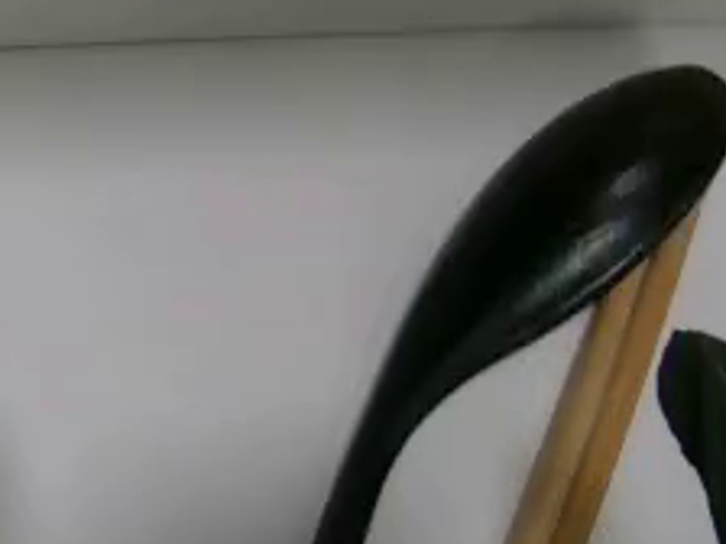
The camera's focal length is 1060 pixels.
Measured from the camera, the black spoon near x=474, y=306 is 7.7 inches away.
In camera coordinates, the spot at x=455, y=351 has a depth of 7.7 inches.
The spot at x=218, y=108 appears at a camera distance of 7.9 inches.
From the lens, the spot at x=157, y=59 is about 7.8 inches away.
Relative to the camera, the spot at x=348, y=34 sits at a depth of 8.1 inches.
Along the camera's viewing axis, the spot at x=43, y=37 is 7.4 inches out.
